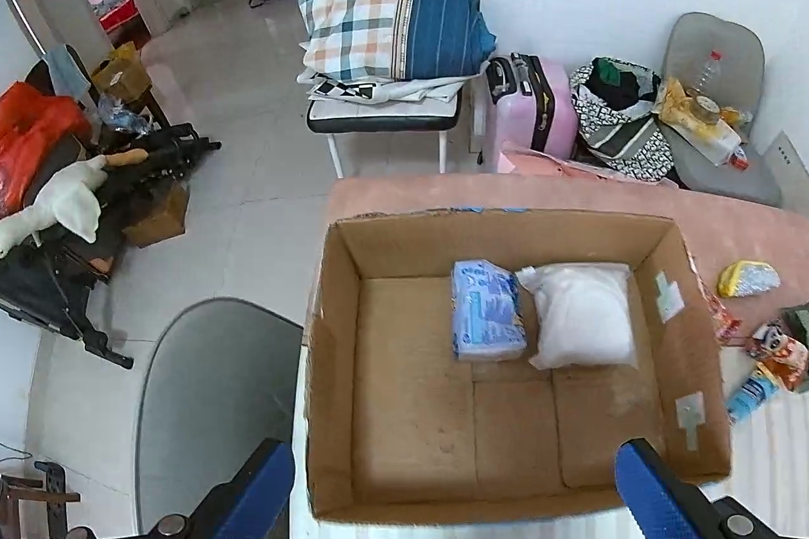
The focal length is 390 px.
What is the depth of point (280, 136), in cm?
143.2
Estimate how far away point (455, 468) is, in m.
0.342
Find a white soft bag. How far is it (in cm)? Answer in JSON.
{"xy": [582, 316], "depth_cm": 33.7}
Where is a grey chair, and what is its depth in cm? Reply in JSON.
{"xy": [206, 403], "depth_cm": 29.8}
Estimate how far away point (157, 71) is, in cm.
183.6
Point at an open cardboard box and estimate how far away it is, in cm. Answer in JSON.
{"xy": [700, 403], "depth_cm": 29.3}
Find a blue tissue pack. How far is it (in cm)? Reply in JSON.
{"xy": [488, 317], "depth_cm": 35.9}
